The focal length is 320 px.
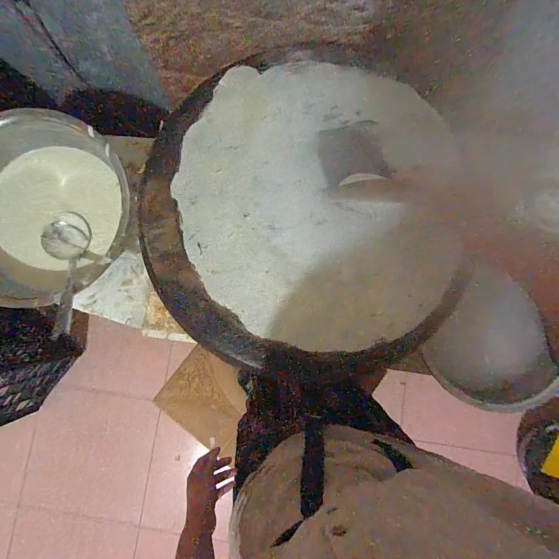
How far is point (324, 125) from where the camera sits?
497 mm

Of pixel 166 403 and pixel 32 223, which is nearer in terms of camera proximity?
pixel 32 223

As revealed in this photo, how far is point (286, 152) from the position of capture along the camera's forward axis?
0.491 meters

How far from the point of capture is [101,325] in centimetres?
110.0

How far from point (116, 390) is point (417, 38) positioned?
1.295 metres

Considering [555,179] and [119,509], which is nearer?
[555,179]

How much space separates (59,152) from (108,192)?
0.465 ft

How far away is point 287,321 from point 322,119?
31.9cm

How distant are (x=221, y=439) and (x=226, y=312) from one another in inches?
35.04

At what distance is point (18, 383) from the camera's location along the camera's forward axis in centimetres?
89.5

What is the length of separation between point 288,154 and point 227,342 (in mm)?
302

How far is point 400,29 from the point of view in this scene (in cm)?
50.6

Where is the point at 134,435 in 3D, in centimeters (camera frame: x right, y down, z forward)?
(-53.5, 57.6, 114.5)

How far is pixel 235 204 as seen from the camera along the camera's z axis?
0.487 metres

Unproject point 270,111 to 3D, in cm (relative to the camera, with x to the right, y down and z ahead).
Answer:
(-1.4, -26.3, 49.9)

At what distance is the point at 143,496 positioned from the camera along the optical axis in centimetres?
110.4

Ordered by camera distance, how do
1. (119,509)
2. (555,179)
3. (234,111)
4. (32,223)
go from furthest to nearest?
(119,509), (32,223), (234,111), (555,179)

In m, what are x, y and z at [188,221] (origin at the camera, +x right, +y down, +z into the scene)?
(-0.140, -0.088, 0.481)

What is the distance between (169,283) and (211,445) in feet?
3.010

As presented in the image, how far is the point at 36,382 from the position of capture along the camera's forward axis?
0.957 m

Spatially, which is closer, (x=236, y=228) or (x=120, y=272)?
(x=236, y=228)

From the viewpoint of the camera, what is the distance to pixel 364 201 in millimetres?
489

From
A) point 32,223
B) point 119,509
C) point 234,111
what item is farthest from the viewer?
point 119,509
